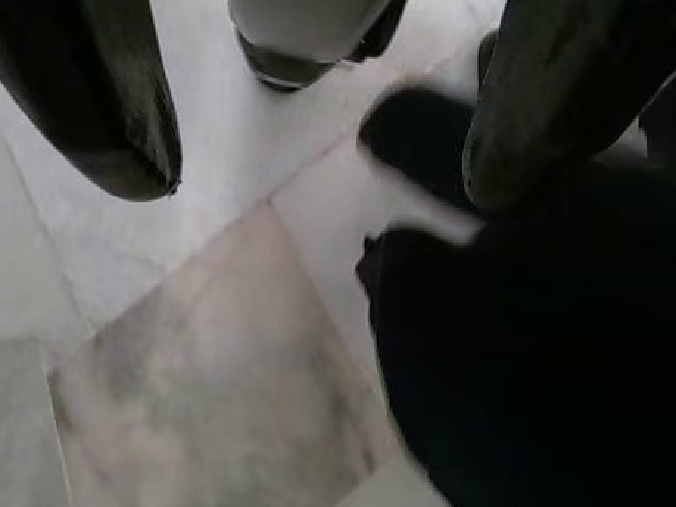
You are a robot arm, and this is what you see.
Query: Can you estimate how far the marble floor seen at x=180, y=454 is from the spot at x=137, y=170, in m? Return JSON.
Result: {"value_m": 0.599}
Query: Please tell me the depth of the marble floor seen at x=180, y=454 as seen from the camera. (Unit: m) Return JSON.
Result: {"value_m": 0.618}
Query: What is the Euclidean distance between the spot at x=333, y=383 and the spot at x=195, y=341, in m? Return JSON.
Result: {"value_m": 0.154}
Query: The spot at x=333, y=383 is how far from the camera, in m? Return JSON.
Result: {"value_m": 0.632}
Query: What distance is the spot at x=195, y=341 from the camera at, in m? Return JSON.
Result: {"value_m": 0.610}
